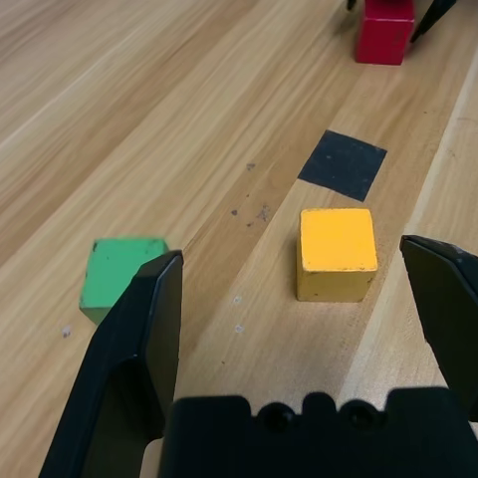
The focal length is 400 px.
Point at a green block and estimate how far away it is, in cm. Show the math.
Location: (118, 258)
Edge pixels: (79, 301), (138, 238)
Size in pixels = √((138 - 79)² + (301 - 238)²) = 86 px
Real size ≈ 4.5 cm
Distance from the camera = focal length × real size / size in pixels = 400 × 4.5 / 86 = 20.9 cm
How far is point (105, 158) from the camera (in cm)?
30.5
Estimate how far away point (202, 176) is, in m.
0.293
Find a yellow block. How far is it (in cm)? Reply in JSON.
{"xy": [337, 264], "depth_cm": 20.5}
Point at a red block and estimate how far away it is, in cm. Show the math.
Location: (387, 19)
Edge pixels: (359, 28), (411, 34)
Size in pixels = √((411 - 359)² + (34 - 28)²) = 52 px
Real size ≈ 4.2 cm
Distance from the camera = focal length × real size / size in pixels = 400 × 4.2 / 52 = 32.3 cm
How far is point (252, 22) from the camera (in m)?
0.391
